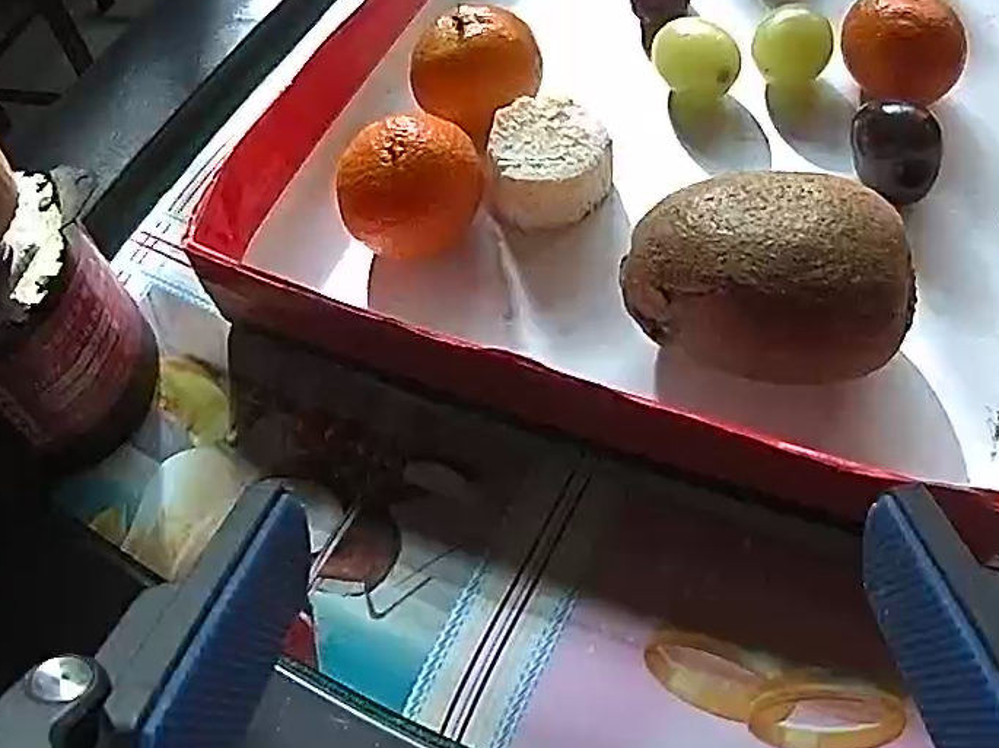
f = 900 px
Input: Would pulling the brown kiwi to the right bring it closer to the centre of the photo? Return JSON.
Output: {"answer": "no"}
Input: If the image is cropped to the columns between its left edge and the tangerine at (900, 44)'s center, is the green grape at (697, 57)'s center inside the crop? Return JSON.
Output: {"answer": "yes"}
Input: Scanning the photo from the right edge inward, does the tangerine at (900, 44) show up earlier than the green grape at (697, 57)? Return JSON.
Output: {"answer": "yes"}
